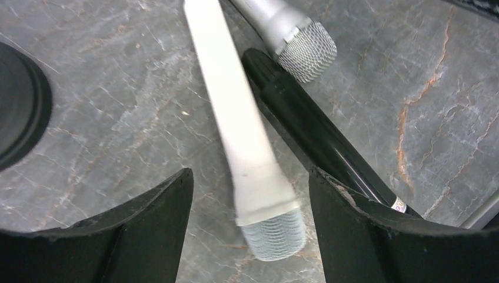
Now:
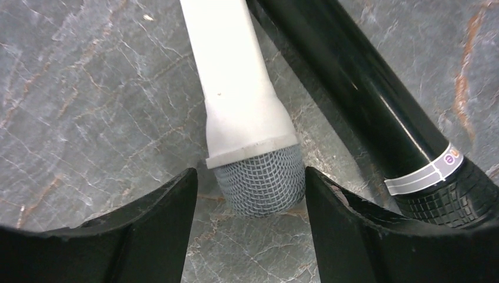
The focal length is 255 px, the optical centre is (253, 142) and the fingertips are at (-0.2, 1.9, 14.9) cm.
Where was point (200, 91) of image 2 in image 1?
[225, 165]
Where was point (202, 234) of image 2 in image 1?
[229, 277]
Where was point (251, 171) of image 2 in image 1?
[268, 228]
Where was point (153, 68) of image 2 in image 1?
[189, 149]
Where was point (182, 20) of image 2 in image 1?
[210, 115]
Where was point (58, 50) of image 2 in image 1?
[116, 137]
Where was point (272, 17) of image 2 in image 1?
[274, 112]
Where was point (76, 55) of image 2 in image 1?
[129, 141]
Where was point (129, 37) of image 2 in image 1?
[171, 127]
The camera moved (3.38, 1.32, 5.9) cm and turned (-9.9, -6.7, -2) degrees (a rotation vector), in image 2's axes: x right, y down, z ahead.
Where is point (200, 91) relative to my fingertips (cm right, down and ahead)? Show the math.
Match in image 1: (225, 165)
Lens distortion: small
With the camera's turn undone = (225, 165) rotated by (9.9, 6.7, 2) degrees = (255, 120)
Parallax in x = 255 - 200 = 55 px
Pixels from centre = 255 - 253 = 2 px
Depth = (focal length * move right - pixels from centre * move ahead) / parallax = (255 * 3.38 - 2 * 5.9) / 55 = (861.9 - 11.8) / 55 = 850.1 / 55 = 15.5 cm
Right of the camera = (x - centre x) * depth / focal length = (200 - 253) * 15.5 / 255 = -3.2 cm
Down from the camera = (y - centre y) * depth / focal length = (91 - 142) * 15.5 / 255 = -3.1 cm
From the fingertips = (right, down, depth) - fingertips = (-3.2, -3.1, 15.5) - (-0.2, 1.9, 14.9) = (-3.0, -5.0, 0.6) cm
Between the fingers? no
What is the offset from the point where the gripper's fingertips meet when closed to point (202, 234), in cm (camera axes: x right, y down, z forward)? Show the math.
Match in image 1: (229, 277)
Lens distortion: small
With the camera's turn undone = (229, 277) rotated by (9.9, 6.7, 2) degrees = (256, 224)
Parallax in x = 256 - 202 = 54 px
Pixels from centre = 256 - 253 = 3 px
Depth = (focal length * move right - pixels from centre * move ahead) / parallax = (255 * 3.38 - 3 * 5.9) / 54 = (861.9 - 17.7) / 54 = 844.2 / 54 = 15.6 cm
Right of the camera = (x - centre x) * depth / focal length = (202 - 253) * 15.6 / 255 = -3.1 cm
Down from the camera = (y - centre y) * depth / focal length = (234 - 142) * 15.6 / 255 = 5.6 cm
From the fingertips = (right, down, depth) - fingertips = (-3.1, 5.6, 15.6) - (-0.2, 1.9, 14.9) = (-2.9, 3.7, 0.7) cm
Between the fingers? no
